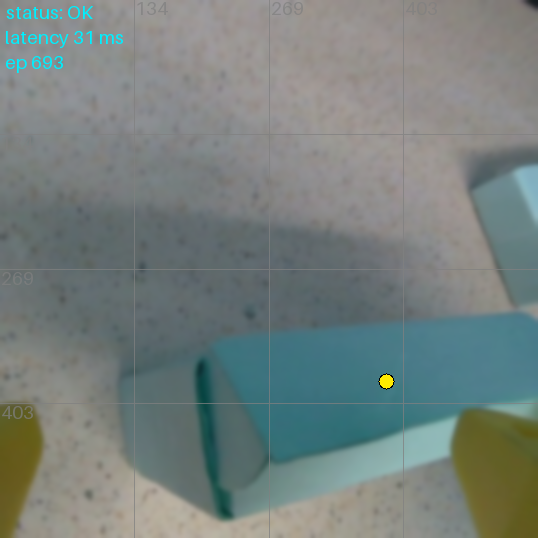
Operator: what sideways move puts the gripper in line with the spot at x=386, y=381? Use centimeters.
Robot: right by 4.2
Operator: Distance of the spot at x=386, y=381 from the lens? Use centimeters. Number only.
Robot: 13.1
